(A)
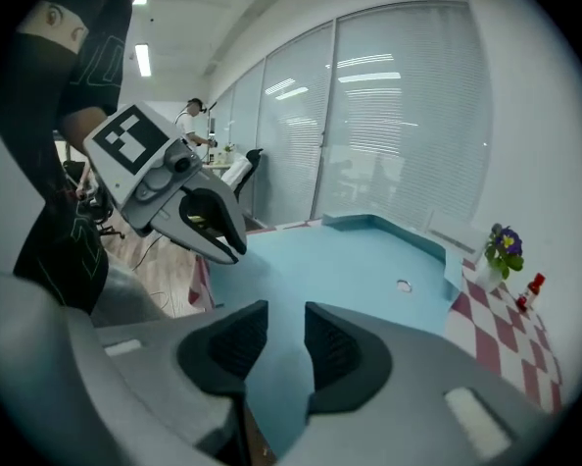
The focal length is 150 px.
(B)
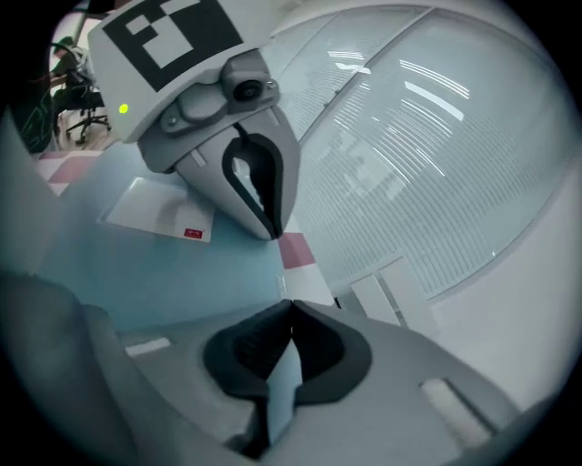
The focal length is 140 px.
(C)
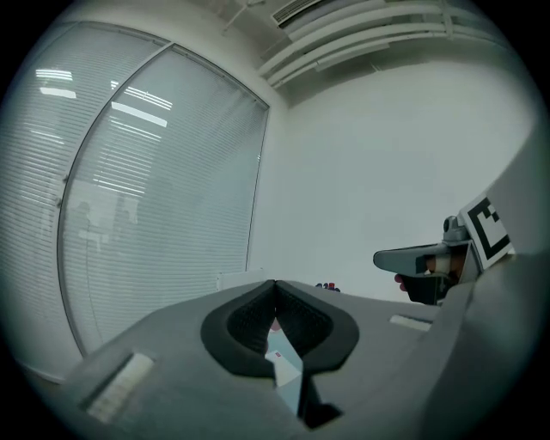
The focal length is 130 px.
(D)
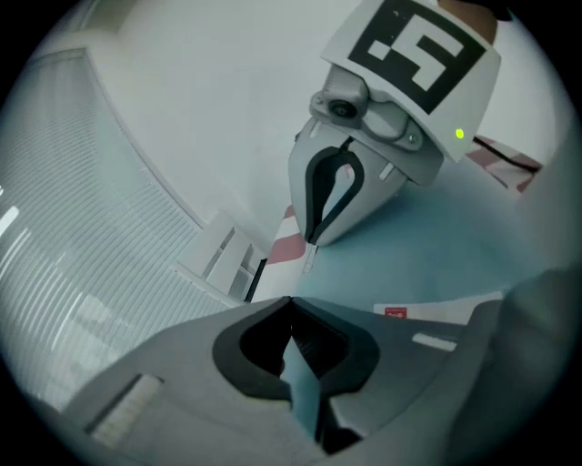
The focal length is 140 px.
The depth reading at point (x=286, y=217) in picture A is 1647 mm.
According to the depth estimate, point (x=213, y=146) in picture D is 545 mm from the camera.
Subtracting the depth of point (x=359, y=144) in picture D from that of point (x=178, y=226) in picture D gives 382 mm.
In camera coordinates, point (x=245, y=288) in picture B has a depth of 107 mm.
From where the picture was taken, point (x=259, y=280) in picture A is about 189 mm away.
